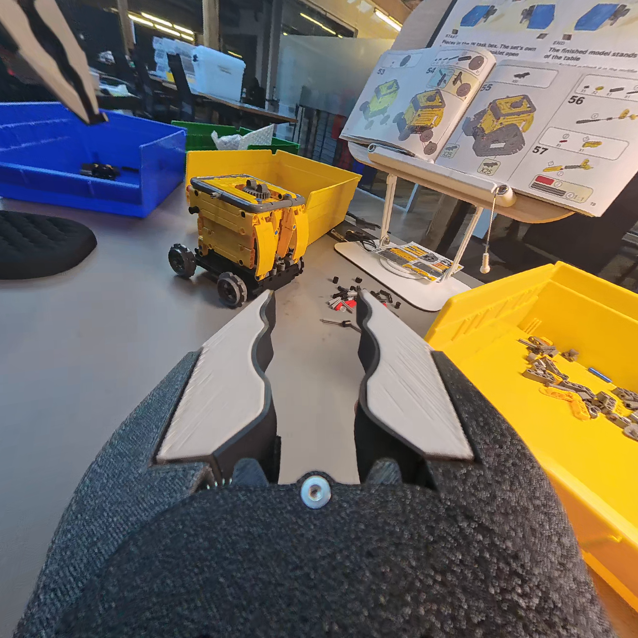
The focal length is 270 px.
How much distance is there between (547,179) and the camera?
0.934 ft

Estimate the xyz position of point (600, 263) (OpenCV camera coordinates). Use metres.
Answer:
(1.675, -0.329, 1.592)

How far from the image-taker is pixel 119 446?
0.206 ft

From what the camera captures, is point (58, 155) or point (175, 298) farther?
point (58, 155)

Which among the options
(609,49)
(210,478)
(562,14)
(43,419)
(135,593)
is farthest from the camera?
(562,14)

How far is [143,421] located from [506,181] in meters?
0.394

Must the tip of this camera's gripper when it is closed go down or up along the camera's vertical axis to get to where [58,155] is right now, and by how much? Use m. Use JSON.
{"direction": "up", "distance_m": 0.283}

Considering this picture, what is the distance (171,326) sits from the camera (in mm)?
258

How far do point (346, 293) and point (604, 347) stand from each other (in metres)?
0.325

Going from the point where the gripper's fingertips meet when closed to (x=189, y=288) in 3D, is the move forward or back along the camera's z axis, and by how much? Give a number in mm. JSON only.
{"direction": "forward", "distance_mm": 158}

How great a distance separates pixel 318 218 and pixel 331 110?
17.537ft

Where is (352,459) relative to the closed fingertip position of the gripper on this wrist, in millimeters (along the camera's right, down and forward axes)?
(24, 116, 41)

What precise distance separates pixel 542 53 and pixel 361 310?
41.3 centimetres

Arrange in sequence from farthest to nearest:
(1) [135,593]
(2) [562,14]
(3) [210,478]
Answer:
(2) [562,14], (3) [210,478], (1) [135,593]

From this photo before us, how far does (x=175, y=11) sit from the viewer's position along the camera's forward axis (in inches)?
185.67

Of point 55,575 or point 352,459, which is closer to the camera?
point 55,575

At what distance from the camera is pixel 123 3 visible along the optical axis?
453.3cm

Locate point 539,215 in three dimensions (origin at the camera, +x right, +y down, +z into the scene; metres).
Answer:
(0.246, -0.115, 0.298)

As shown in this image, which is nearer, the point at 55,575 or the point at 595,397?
the point at 55,575

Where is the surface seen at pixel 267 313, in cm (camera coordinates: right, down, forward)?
(-2.2, -0.3, 11.7)

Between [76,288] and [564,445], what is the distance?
48.7cm

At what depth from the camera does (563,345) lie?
1.186ft

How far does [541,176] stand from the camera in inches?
11.32

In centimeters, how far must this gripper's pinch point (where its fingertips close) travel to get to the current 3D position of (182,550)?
12.3

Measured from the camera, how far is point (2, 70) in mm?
1919

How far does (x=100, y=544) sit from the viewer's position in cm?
4.8
